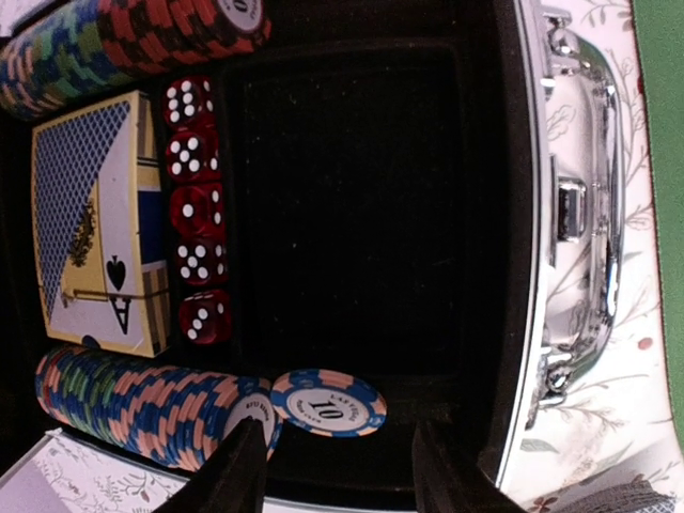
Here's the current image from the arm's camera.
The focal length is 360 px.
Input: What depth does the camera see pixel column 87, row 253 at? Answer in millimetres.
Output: 109mm.
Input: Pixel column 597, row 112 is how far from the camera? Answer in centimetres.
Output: 9.4cm.
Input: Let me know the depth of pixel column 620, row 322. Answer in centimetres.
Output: 10.6cm.
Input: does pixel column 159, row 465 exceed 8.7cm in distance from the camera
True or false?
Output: True.
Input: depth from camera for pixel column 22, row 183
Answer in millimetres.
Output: 111mm.
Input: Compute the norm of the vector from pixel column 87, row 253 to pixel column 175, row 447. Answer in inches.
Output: 2.9in.
